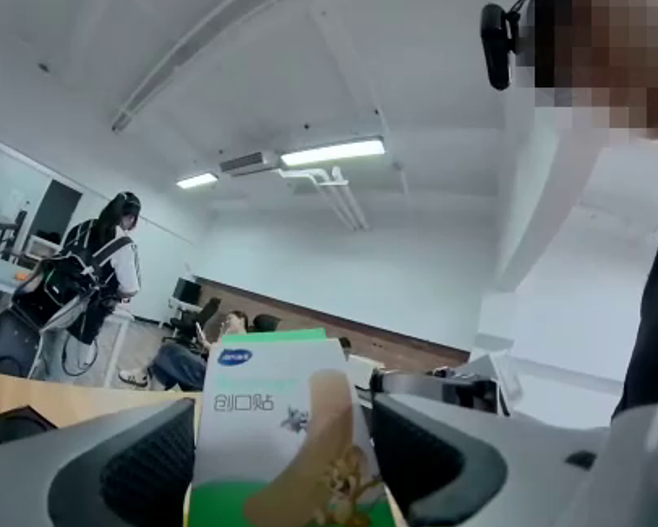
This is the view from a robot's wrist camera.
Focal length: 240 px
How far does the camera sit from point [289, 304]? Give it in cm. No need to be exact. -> 388 centimetres.
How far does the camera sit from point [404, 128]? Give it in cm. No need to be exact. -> 255 centimetres.
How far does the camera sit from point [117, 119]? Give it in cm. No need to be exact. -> 307 centimetres.
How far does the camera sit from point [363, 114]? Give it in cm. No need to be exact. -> 251 centimetres.
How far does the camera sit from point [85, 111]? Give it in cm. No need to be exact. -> 278 centimetres.
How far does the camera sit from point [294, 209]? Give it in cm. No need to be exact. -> 450 centimetres.
